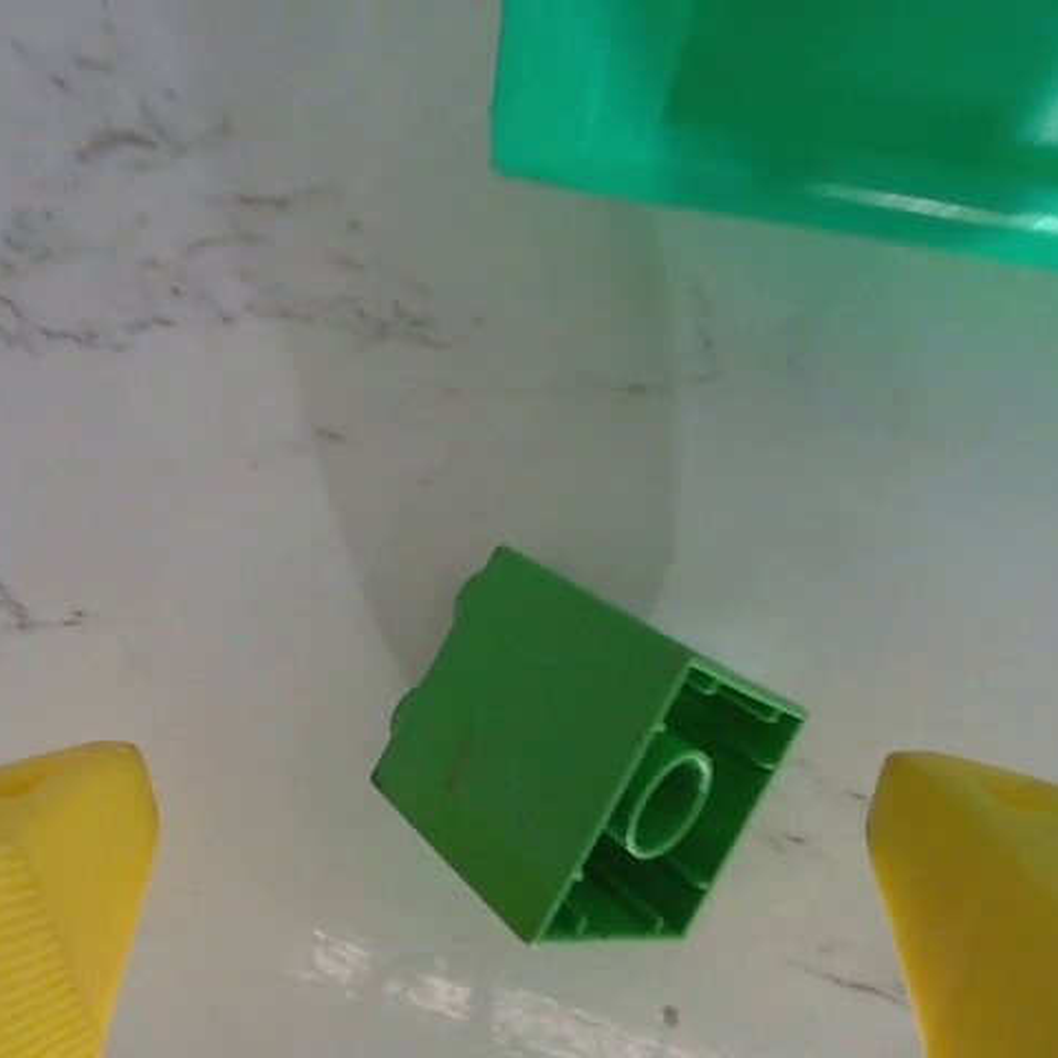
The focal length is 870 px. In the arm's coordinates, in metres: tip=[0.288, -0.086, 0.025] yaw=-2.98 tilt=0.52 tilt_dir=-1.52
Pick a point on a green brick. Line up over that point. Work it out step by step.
Green brick: at (585, 765)
Where the gripper would land: (510, 794)
Offset right in the picture ≈ 0.007 m
Offset up in the picture ≈ 0.006 m
Picture right, in the arm's axes = (cos(yaw), sin(yaw)) = (cos(-2.98), sin(-2.98)) = (-0.987, -0.161)
Picture up, in the arm's axes = (-sin(yaw), cos(yaw)) = (0.161, -0.987)
Move = offset right × picture right + offset up × picture up = 0.007 × (-0.987, -0.161) + 0.006 × (0.161, -0.987) = (-0.006, -0.007) m
Target = tip + move = (0.288, -0.086) + (-0.006, -0.007) = (0.282, -0.093) m
Distance to move = √((-0.006)² + (-0.007)²) = 0.009 m
Already lined up (within 0.02 m)? 0.009 < 0.02, so yes
